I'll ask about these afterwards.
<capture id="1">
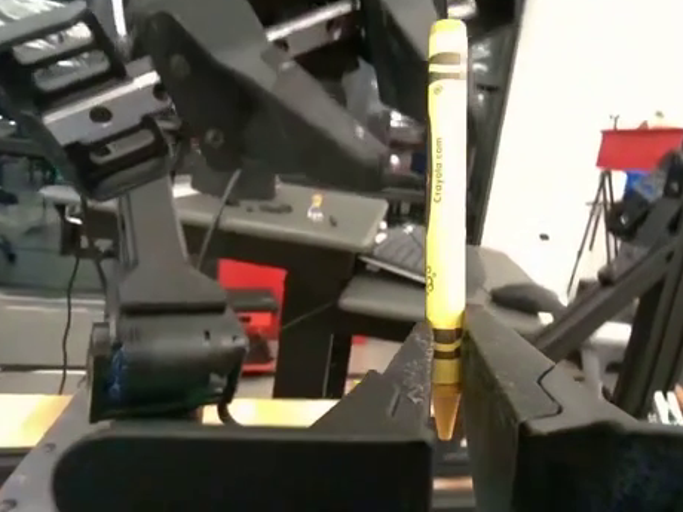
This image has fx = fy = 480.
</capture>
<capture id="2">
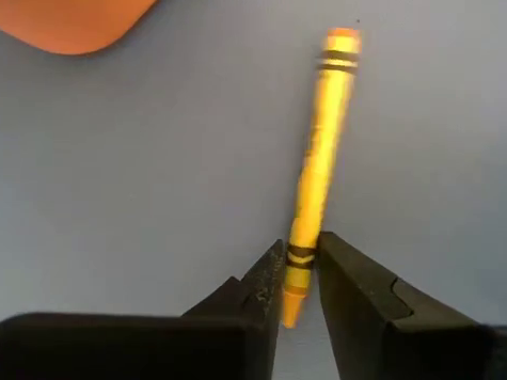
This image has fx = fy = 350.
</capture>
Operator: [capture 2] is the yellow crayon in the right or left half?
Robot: Right.
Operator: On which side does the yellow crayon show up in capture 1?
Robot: Right.
